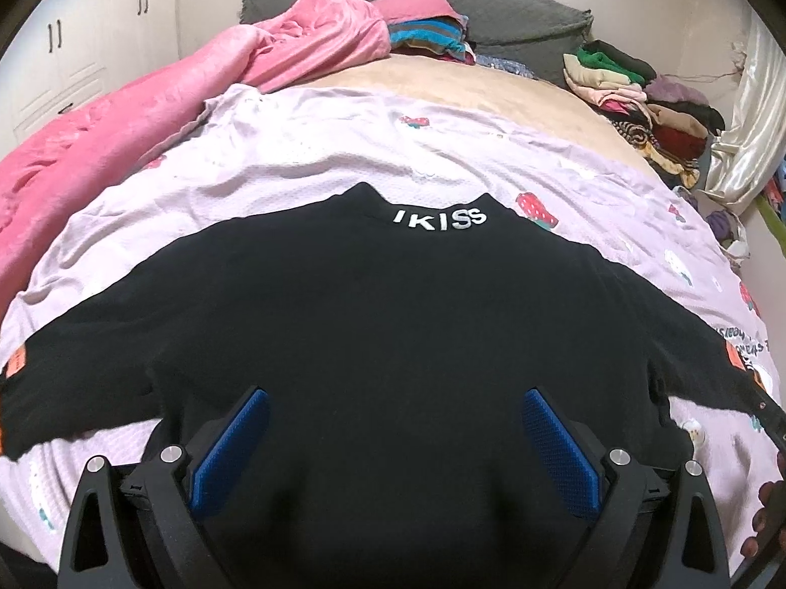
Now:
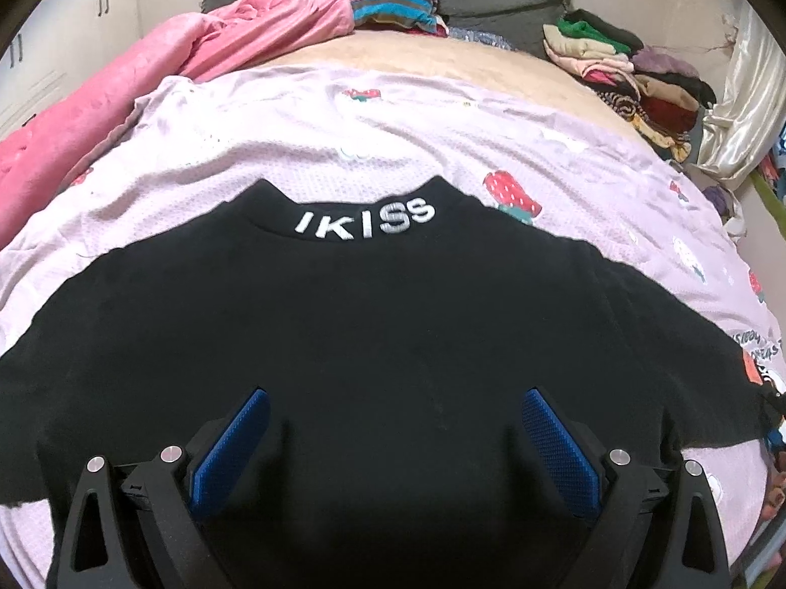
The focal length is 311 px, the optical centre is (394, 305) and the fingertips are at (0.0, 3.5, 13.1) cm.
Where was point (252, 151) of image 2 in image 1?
[347, 160]
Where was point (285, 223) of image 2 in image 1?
[386, 216]
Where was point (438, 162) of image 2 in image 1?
[483, 184]
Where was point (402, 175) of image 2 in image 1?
[459, 191]
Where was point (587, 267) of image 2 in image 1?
[591, 264]
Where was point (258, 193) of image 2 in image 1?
[362, 192]
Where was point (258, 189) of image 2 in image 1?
[361, 189]
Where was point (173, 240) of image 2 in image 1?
[292, 217]
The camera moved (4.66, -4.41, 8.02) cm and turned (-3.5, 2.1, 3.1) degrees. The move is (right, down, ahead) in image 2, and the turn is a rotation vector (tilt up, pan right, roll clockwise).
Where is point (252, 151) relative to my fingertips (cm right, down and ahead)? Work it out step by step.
In image 1: (347, 160)
Lens distortion: too large to triangulate
Depth by eye ≈ 22.0 cm
Right of the camera ≈ -12.0 cm
Down from the camera ≈ -13.1 cm
From the fingertips = (right, down, depth) - fingertips = (-12.0, -13.1, 22.0) - (0.0, 3.5, 13.1) = (-12.0, -16.6, 8.9) cm
Is that point where the fingertips would close? no
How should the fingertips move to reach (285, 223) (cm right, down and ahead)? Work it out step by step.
In image 1: (386, 216)
Lens distortion: too large to triangulate
Depth by eye ≈ 18.1 cm
Right of the camera ≈ -6.8 cm
Down from the camera ≈ -5.1 cm
From the fingertips = (right, down, depth) - fingertips = (-6.8, -5.1, 18.1) - (0.0, 3.5, 13.1) = (-6.8, -8.6, 5.0) cm
Is that point where the fingertips would close? no
